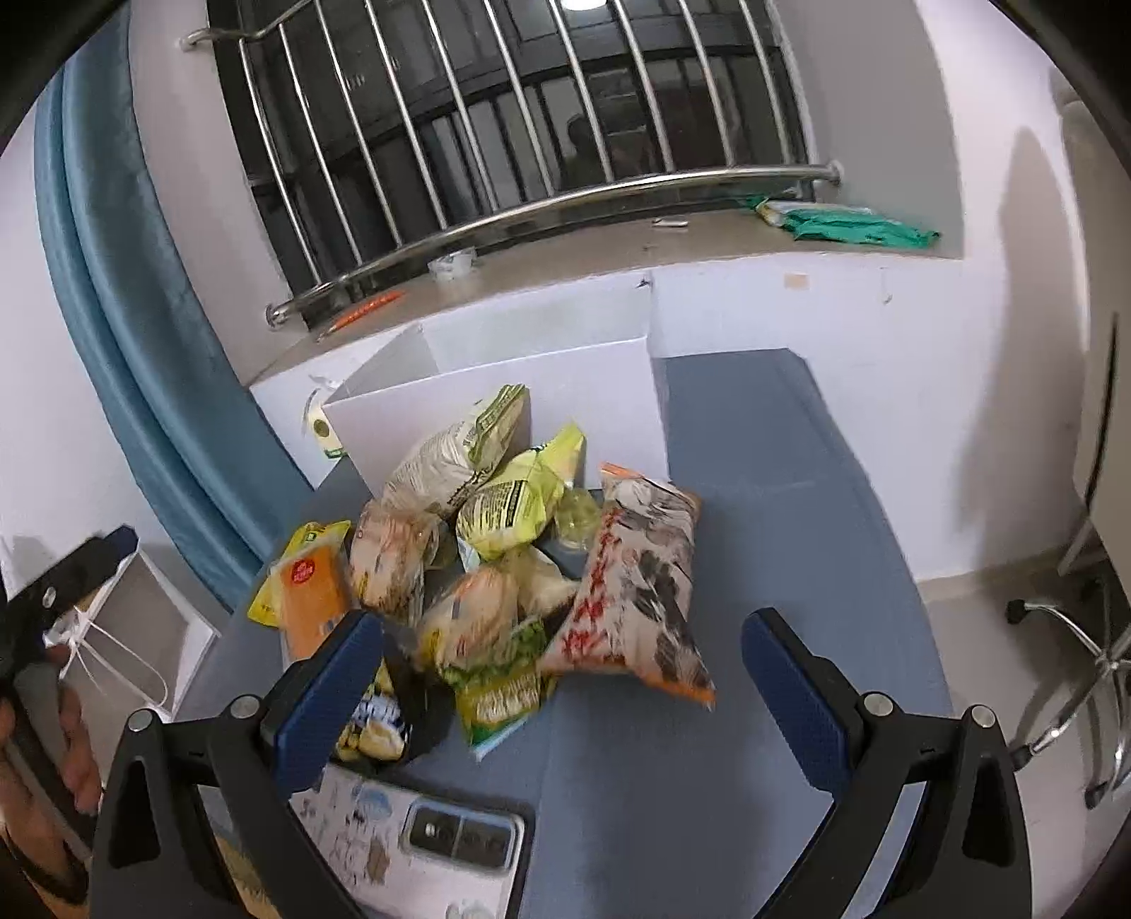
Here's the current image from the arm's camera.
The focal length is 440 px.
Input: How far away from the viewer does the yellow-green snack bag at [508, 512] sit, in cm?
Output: 25.4 centimeters
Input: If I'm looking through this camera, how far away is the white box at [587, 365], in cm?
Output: 27.4 centimeters
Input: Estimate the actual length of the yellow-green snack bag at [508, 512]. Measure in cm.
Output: 10.0 centimeters
